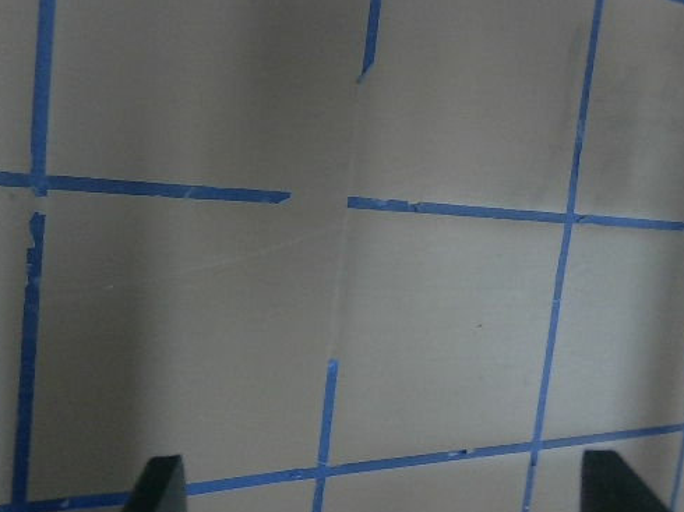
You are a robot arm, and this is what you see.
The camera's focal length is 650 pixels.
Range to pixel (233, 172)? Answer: 49.6 cm.
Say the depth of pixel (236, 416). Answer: 53.1 cm.
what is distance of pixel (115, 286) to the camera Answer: 47.2 cm.
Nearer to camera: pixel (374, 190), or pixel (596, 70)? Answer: Pixel (374, 190).
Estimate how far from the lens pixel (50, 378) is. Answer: 46.3 cm.
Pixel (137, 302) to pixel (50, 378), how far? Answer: 8.0 cm.
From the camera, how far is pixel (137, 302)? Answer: 48.1 cm.
